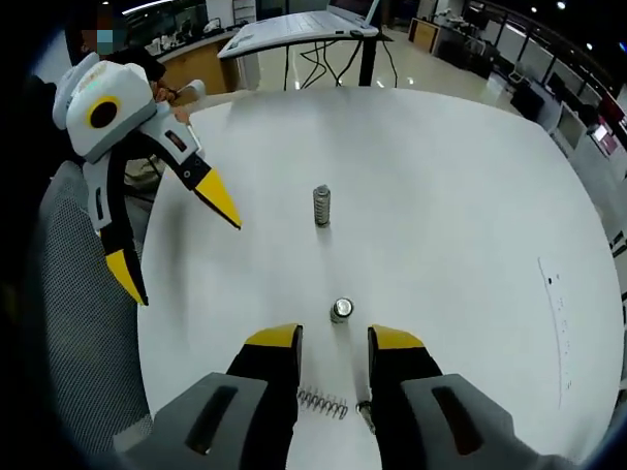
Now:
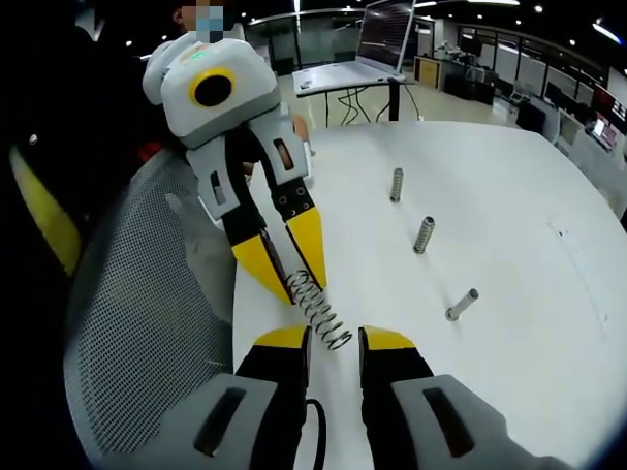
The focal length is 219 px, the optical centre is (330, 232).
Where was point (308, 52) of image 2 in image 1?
[298, 2]
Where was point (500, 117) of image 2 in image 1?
[493, 92]
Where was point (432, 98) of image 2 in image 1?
[420, 62]
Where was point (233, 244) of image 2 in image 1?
moved
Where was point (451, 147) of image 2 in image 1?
[431, 130]
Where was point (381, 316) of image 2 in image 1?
hidden
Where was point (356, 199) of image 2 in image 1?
[268, 216]
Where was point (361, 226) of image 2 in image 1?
[263, 265]
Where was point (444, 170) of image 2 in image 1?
[412, 169]
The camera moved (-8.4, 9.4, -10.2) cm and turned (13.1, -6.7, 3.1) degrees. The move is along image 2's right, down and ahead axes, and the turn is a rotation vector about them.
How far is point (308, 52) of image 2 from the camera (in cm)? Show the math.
Same point in image 1: (298, 2)
Lens distortion: too large to triangulate
Estimated depth: about 431.4 cm
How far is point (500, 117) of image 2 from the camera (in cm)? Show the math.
Same point in image 1: (493, 92)
Lens distortion: too large to triangulate
Estimated depth: about 276.8 cm
